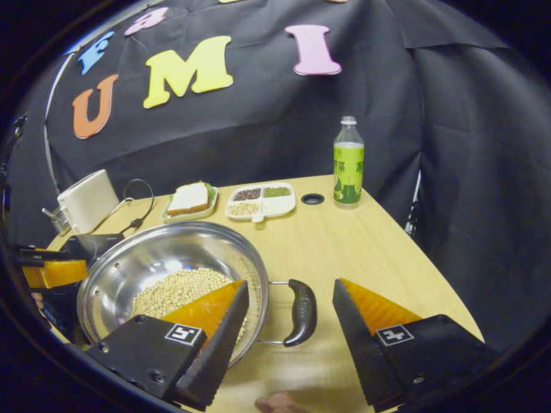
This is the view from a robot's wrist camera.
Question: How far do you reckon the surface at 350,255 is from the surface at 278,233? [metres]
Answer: ~0.139 m

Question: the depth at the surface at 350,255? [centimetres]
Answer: ~28.8 cm

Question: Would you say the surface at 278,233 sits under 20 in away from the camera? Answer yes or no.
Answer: yes

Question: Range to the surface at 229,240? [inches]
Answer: ~10.5 in

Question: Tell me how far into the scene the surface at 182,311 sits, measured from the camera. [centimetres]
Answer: ~9.2 cm

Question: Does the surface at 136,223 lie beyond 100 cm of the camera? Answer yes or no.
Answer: no

